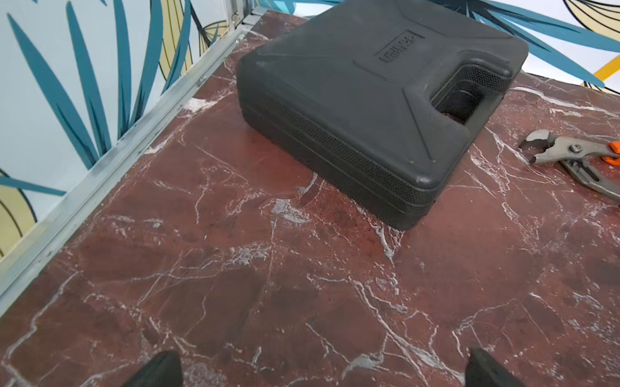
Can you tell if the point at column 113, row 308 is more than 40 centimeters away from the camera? No
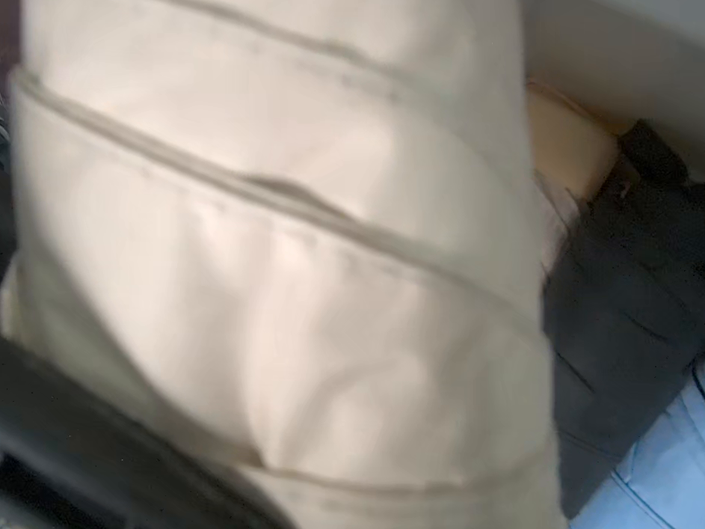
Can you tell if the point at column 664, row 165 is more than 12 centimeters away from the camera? Yes
